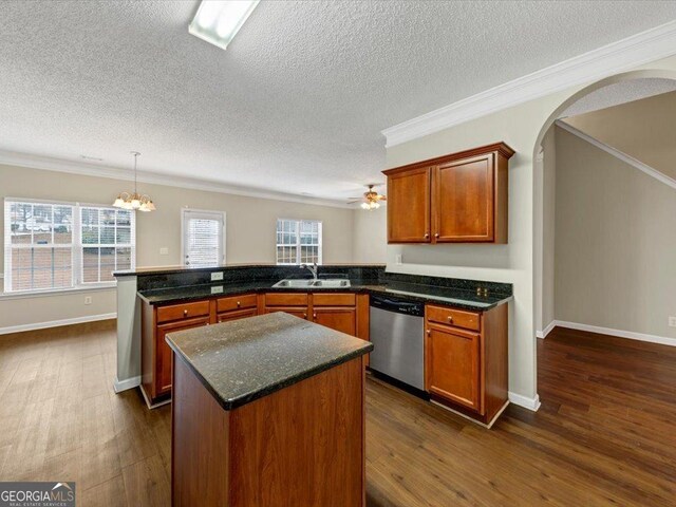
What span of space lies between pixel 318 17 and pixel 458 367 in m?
2.59

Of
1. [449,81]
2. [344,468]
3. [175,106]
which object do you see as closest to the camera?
[344,468]

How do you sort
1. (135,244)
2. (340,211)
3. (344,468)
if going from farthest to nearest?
(340,211) → (135,244) → (344,468)

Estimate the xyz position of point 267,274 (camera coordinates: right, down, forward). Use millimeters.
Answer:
(-925, 271, 3730)

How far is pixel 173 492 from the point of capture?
54.6 inches

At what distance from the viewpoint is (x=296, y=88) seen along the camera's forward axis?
8.11 ft

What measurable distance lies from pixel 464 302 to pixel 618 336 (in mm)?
3641

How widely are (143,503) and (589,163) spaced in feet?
20.4

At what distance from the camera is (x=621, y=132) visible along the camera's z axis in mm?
4027

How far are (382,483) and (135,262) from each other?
559cm

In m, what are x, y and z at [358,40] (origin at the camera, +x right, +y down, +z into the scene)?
(0.14, -1.41, 1.87)

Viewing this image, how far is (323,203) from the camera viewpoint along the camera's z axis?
8.34 meters

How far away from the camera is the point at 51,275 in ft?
15.2

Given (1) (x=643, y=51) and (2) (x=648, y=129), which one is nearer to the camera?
(1) (x=643, y=51)

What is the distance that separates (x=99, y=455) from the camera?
185 cm

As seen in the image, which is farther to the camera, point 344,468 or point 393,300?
point 393,300

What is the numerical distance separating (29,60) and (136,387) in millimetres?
2825

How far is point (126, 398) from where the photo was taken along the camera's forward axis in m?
2.56

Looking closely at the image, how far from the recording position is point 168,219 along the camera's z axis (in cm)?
568

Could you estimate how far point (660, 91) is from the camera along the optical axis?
2500 mm

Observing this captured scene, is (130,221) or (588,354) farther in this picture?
(130,221)

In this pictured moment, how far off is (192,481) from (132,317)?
2.08 m

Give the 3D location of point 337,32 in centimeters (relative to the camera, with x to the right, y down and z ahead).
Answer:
(0, -140, 179)
